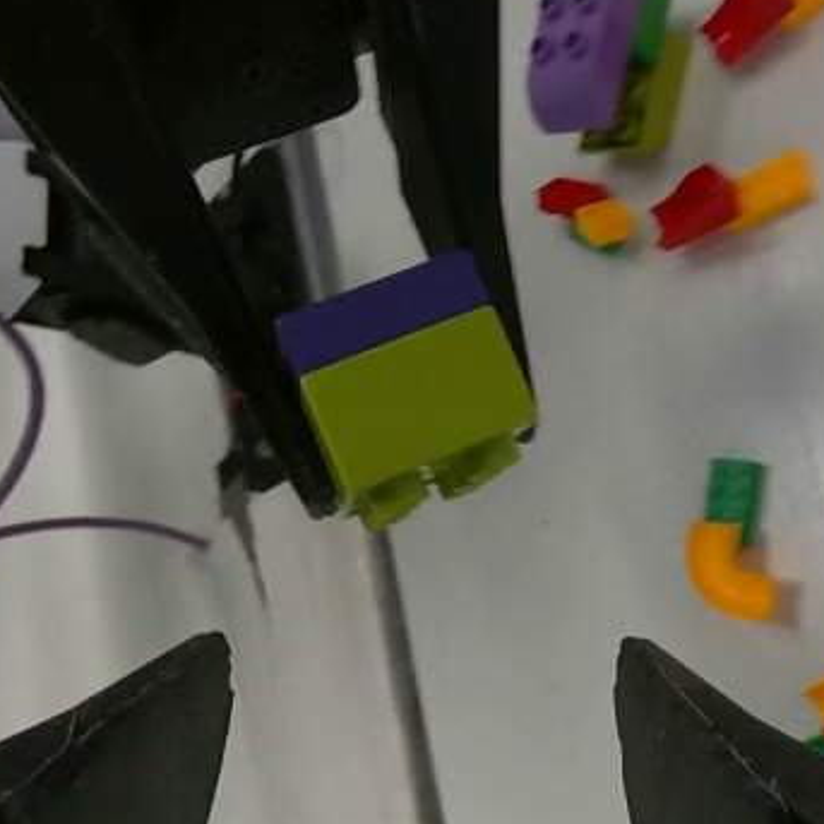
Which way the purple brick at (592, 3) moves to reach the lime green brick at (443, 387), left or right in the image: left.
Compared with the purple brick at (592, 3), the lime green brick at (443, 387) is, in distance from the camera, closer.
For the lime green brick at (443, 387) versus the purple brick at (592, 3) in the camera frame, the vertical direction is down.
